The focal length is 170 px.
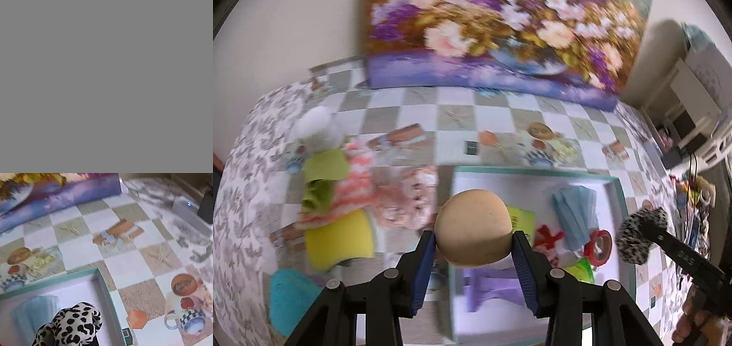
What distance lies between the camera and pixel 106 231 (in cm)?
32.2

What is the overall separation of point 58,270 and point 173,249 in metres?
0.216

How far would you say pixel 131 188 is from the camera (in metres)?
0.428

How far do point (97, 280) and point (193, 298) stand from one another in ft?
0.541

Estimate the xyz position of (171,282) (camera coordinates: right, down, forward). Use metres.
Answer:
(0.108, 0.033, 0.258)

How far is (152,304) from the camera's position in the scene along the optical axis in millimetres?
236

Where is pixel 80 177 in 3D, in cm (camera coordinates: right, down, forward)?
(-5.0, -19.3, 34.9)

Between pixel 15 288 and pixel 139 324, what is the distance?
0.706ft

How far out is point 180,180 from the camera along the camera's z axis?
47.8cm

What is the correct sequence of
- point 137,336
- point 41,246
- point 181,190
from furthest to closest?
point 181,190, point 41,246, point 137,336

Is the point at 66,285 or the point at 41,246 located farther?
the point at 41,246

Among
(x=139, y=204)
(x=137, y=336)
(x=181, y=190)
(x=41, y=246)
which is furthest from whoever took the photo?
(x=181, y=190)

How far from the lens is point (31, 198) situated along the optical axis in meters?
0.333

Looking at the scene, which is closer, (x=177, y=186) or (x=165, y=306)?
(x=165, y=306)

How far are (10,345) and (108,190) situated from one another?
391 mm

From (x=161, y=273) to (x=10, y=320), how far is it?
10.31 inches

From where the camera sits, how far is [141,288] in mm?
252

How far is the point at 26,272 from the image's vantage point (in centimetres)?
27.1

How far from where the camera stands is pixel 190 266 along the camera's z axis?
278mm

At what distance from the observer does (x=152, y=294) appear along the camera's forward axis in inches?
9.70

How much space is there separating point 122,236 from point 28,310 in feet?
0.699

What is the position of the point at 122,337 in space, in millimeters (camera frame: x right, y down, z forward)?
(23, 91, 181)
